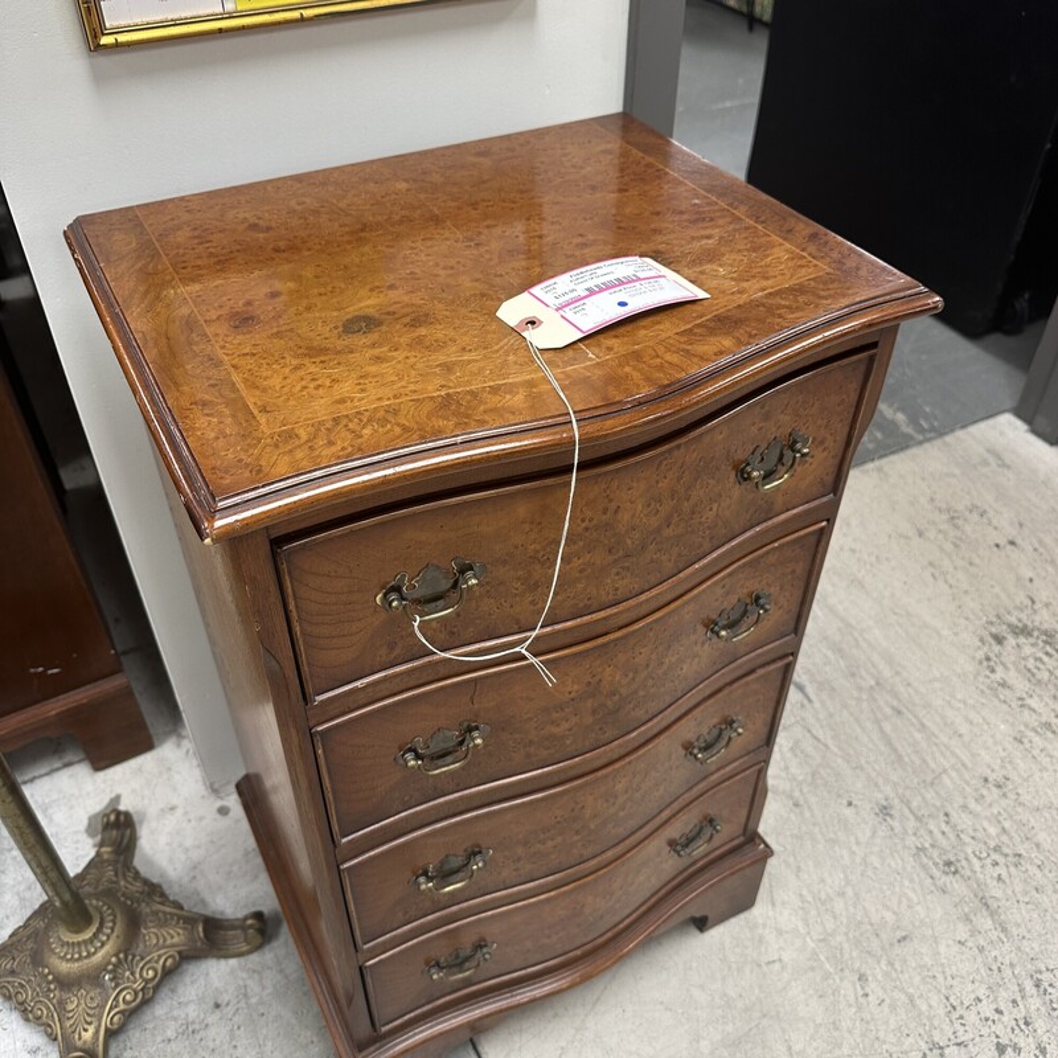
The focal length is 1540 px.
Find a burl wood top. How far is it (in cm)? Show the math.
Position in the image: (417, 295)
Edges: (119, 355), (933, 295)
Size in the image = √((933 − 119)² + (355 − 295)²) = 816 px
Real size ≈ 48.9 cm
Depth = focal length × real size / size in the image = 1540 × 48.9 / 816 = 92.3 cm
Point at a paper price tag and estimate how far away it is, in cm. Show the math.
Position in the image: (594, 299)
Edges: (504, 320), (692, 283)
Size in the image = √((692 − 504)² + (320 − 283)²) = 192 px
Real size ≈ 11.3 cm
Depth = focal length × real size / size in the image = 1540 × 11.3 / 192 = 90.6 cm
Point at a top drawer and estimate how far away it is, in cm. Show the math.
Position in the image: (601, 545)
Edges: (295, 632), (851, 426)
Size in the image = √((851 − 295)² + (632 − 426)²) = 593 px
Real size ≈ 35.3 cm
Depth = focal length × real size / size in the image = 1540 × 35.3 / 593 = 91.7 cm
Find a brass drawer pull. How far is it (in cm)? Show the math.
Position in the image: (431, 590)
Edges: (378, 605), (484, 574)
Size in the image = √((484 − 378)² + (605 − 574)²) = 110 px
Real size ≈ 6.3 cm
Depth = focal length × real size / size in the image = 1540 × 6.3 / 110 = 88.2 cm
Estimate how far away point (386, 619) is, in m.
0.884
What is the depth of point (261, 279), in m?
0.945
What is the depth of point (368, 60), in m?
1.092
